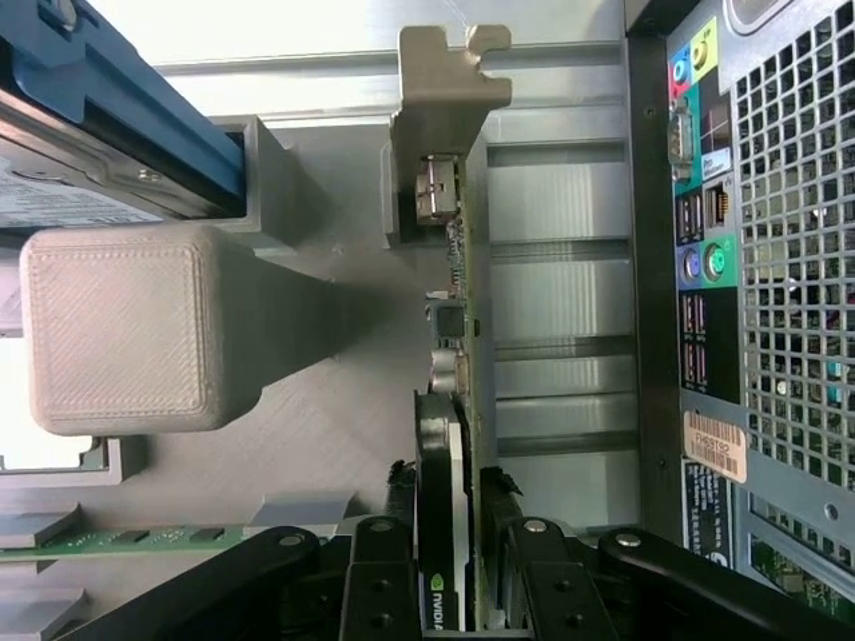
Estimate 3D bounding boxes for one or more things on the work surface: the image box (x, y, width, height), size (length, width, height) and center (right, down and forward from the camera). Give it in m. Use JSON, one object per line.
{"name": "gray plastic block", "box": [21, 224, 310, 211], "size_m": [0.028, 0.027, 0.143], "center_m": [-0.043, 0.000, 0.140]}

